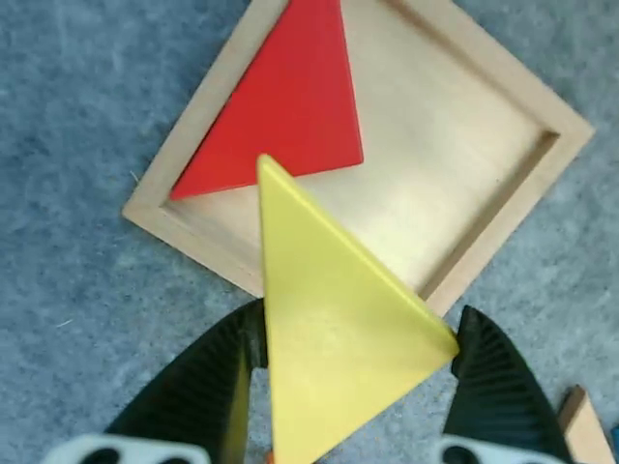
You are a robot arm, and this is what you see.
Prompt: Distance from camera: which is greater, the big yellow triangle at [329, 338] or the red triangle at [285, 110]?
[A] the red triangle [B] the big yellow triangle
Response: [A]

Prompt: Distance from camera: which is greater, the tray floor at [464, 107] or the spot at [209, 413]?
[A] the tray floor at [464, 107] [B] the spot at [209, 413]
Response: [A]

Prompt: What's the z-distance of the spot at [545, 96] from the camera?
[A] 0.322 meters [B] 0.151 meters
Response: [B]

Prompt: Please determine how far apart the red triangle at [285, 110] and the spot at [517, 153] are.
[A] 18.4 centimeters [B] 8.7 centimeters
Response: [B]

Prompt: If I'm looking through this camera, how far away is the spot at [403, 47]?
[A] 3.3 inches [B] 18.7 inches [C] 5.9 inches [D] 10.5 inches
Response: [C]

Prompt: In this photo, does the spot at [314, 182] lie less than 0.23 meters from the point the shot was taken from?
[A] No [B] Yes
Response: [B]

